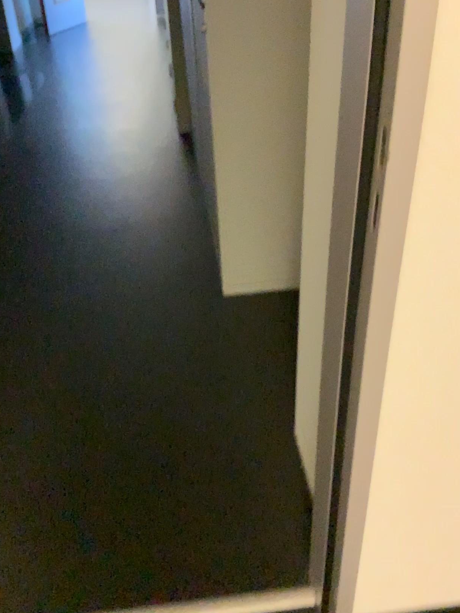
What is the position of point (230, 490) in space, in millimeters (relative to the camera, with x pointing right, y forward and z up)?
(2, 1593, -478)

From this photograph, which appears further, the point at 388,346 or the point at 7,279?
the point at 7,279

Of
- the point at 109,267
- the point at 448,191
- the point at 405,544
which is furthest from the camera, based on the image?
the point at 109,267

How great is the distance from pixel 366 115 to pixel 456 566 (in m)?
0.89

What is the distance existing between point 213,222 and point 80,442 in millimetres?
959

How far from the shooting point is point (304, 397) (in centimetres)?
130

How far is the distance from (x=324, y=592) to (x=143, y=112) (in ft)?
13.3

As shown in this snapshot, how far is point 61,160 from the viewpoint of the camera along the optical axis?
3.73 m

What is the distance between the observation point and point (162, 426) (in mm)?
1775

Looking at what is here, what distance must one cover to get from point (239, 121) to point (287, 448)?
1.05 metres

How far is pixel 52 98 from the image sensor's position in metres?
4.90

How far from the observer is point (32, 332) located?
2230 millimetres

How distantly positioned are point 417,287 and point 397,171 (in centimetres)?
19

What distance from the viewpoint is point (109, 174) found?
3.53 meters

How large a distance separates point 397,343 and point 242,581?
31.2 inches

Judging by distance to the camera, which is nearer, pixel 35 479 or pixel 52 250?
pixel 35 479

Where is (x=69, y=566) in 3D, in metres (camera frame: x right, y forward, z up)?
(-0.37, 1.43, -0.60)

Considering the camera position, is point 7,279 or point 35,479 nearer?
point 35,479

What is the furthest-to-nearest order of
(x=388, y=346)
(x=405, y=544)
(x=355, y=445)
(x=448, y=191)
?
(x=405, y=544) → (x=355, y=445) → (x=388, y=346) → (x=448, y=191)

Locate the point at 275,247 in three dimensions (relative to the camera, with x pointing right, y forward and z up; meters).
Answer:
(0.17, 2.30, 0.22)

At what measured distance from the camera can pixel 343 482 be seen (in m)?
0.96

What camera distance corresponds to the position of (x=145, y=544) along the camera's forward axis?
4.83 ft

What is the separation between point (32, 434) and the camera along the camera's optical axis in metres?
1.78
